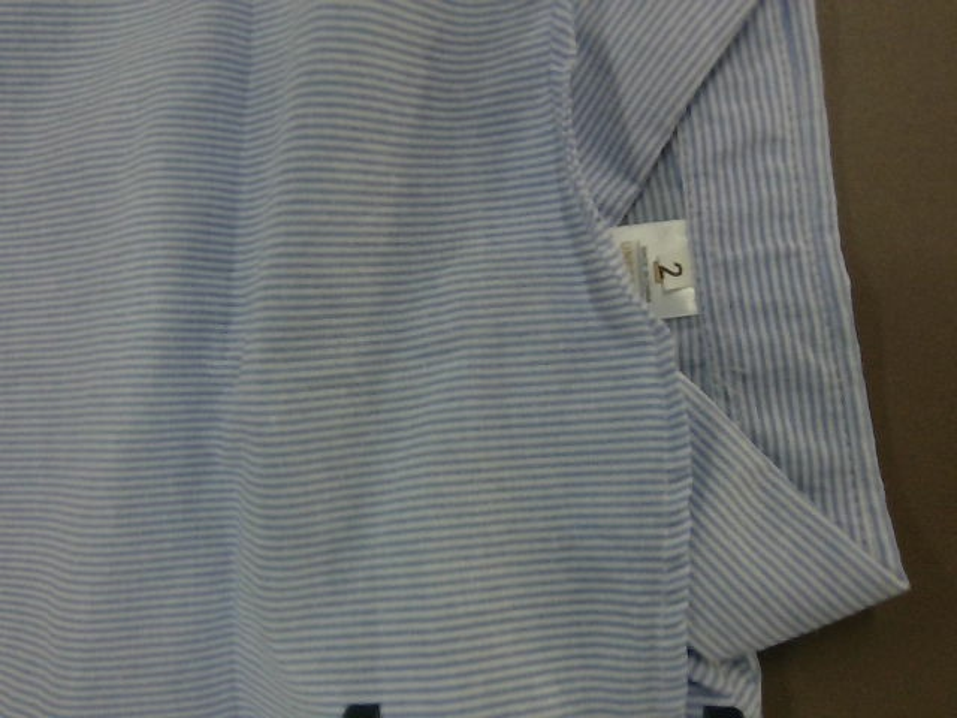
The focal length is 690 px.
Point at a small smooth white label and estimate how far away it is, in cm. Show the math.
Location: (655, 253)
Opposite edges: (648, 224), (665, 318)
Span in the image = sqrt((665 - 648)^2 + (318 - 224)^2) = 96 px
Physical span: about 2.6 cm
Depth = focal length * physical span / span in the image = 690 * 2.6 / 96 = 18.7 cm
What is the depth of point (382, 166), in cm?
18.9
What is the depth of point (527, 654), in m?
0.17
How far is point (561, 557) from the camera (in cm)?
17.6
